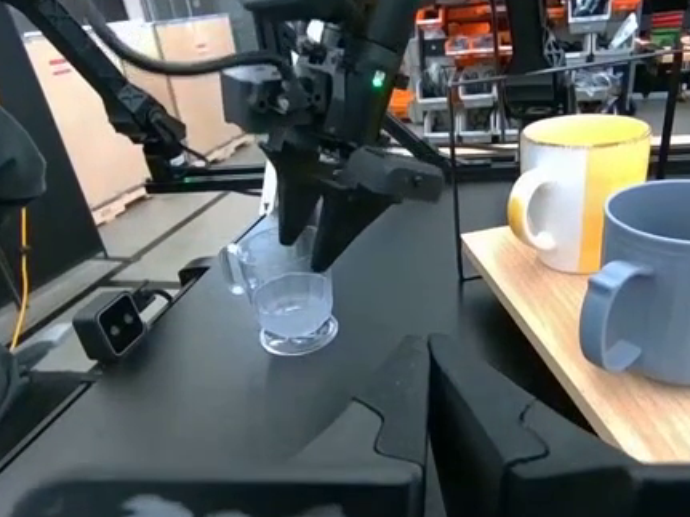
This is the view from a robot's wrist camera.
Prompt: Need to know the nearer one: the point at <148, 261> or the point at <417, 373>.
Response: The point at <417, 373>

Prompt: the point at <588, 96> vs the point at <292, 152>, which is further away
Response: The point at <588, 96>

Prompt: Which one's nearer, the point at <50, 276> or the point at <362, 50>?
Response: The point at <362, 50>

Prompt: What's the camera's distance to the point at <644, 482>?
Response: About 3.3 cm

